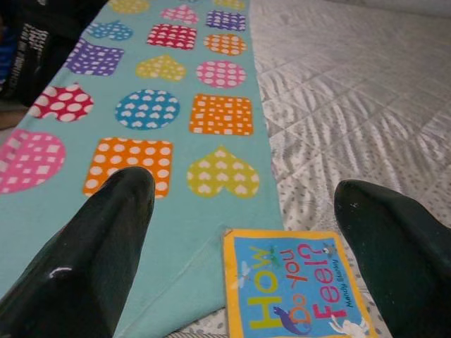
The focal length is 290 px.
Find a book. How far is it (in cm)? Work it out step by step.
Location: (296, 288)
Edges: (225, 283), (356, 283)
Apparent size = 356 − 225 = 131 px
Real size ≈ 18.5 cm
Distance from the camera = focal length × real size / apparent size = 290 × 18.5 / 131 = 41.0 cm
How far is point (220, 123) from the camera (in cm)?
60.5
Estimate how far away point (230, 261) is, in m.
0.39
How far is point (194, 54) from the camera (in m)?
0.78
